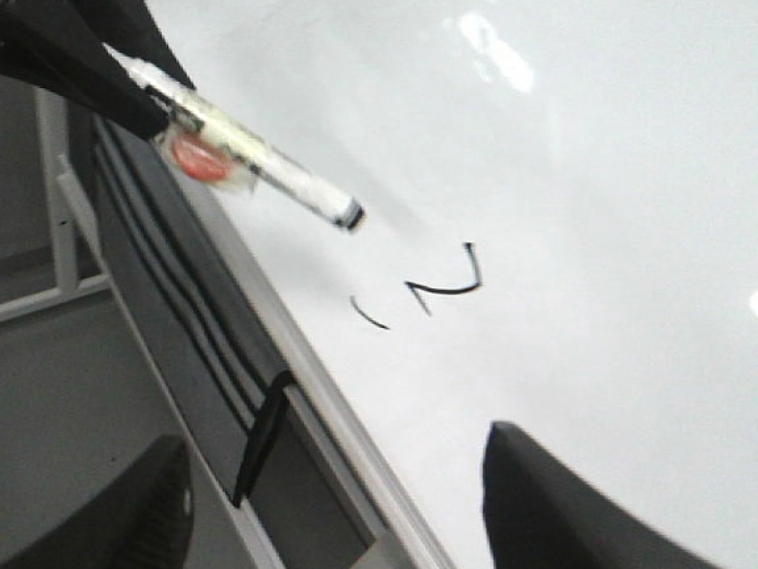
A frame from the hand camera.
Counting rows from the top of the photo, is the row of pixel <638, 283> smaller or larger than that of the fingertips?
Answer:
smaller
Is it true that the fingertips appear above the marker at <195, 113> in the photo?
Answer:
no
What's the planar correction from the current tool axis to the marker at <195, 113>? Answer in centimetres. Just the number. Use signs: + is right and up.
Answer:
-5.3, 5.1
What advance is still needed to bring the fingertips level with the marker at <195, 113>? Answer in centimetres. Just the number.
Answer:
15.0
